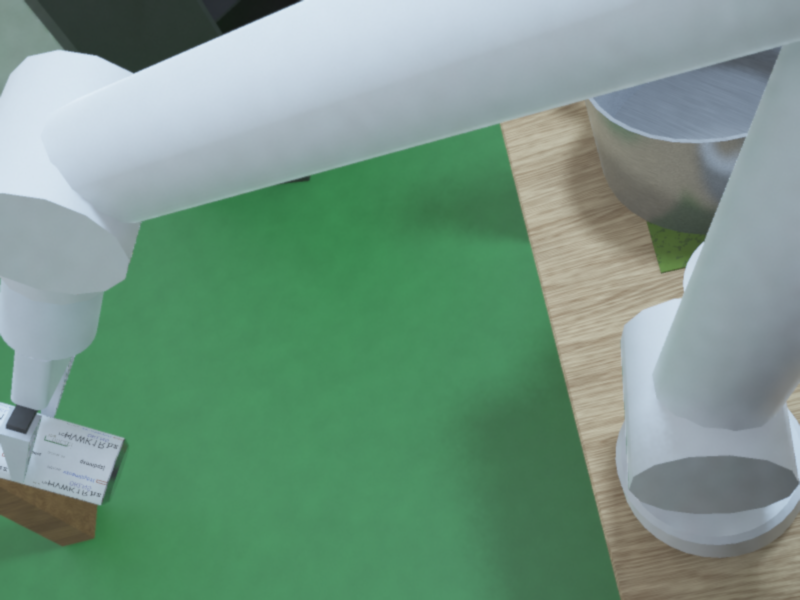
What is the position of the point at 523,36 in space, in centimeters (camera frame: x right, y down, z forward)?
(4.1, -8.8, 30.5)

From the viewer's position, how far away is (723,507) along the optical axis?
0.548m

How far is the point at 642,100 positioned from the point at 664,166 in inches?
6.62

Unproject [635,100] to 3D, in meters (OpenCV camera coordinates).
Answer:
(0.213, -0.181, 0.823)

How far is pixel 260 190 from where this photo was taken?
83.96 inches

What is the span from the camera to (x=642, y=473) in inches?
20.21

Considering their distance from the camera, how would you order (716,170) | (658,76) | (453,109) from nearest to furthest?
1. (658,76)
2. (453,109)
3. (716,170)

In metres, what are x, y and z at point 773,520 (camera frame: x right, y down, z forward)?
(0.234, 0.138, 0.569)

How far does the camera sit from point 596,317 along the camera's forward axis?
2.377 feet

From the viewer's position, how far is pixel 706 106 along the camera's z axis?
79.4 cm

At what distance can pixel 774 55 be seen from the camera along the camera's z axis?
787 mm

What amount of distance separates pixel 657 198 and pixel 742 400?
0.286m

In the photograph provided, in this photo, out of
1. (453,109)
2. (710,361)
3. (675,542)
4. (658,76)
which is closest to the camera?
(658,76)

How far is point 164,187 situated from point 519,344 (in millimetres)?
1308

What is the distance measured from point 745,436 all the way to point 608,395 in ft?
0.649

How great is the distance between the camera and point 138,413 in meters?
1.892

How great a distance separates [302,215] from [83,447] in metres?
1.396

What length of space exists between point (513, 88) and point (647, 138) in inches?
14.34

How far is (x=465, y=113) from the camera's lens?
1.121 feet

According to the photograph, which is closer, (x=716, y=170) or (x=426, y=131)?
(x=426, y=131)

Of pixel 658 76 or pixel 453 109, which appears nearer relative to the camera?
pixel 658 76

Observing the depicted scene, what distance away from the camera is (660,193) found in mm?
706
